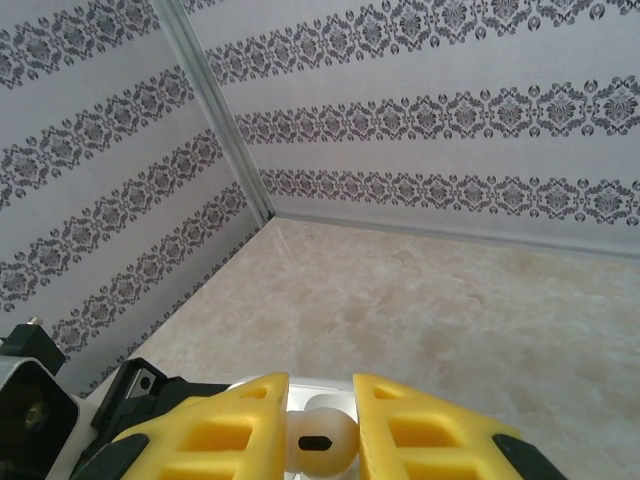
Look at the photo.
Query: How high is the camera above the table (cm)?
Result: 44.0 centimeters
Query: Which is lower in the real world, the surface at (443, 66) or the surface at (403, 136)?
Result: The surface at (403, 136)
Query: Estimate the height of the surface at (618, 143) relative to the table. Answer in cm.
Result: 15.7 centimeters
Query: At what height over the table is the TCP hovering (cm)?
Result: 36.0 centimeters
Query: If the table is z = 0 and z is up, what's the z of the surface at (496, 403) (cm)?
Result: 0.0 centimeters
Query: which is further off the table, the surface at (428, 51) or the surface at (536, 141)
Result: The surface at (428, 51)
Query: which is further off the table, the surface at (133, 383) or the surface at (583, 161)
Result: The surface at (133, 383)
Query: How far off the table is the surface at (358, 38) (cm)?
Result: 33.4 centimeters
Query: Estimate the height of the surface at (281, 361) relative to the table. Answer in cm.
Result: 0.0 centimeters
